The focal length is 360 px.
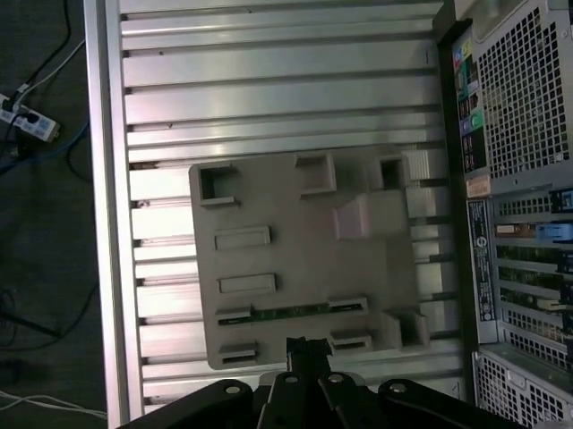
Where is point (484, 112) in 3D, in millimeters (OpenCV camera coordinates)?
(177, -96, 312)

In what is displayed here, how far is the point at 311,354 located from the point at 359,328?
0.224m

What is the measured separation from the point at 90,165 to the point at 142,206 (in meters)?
0.974

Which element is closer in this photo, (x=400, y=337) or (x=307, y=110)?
(x=400, y=337)

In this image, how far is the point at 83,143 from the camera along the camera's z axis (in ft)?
3.896

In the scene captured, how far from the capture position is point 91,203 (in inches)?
46.36

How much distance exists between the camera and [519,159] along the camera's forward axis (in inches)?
10.80

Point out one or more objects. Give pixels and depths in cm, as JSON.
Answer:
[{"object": "grey tray", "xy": [295, 242], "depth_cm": 35.6}]

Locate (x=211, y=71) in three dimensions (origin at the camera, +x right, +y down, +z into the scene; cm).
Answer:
(-7.7, -15.6, 36.9)

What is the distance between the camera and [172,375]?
14.10 inches

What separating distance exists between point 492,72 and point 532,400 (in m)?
0.270

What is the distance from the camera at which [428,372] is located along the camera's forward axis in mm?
361

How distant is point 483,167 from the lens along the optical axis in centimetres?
31.9

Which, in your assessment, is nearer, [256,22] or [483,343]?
[483,343]

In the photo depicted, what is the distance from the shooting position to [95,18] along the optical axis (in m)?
0.365

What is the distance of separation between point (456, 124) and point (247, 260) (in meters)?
0.250

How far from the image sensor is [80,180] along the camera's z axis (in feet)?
3.873

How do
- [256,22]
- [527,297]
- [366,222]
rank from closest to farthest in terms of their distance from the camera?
[366,222] < [527,297] < [256,22]
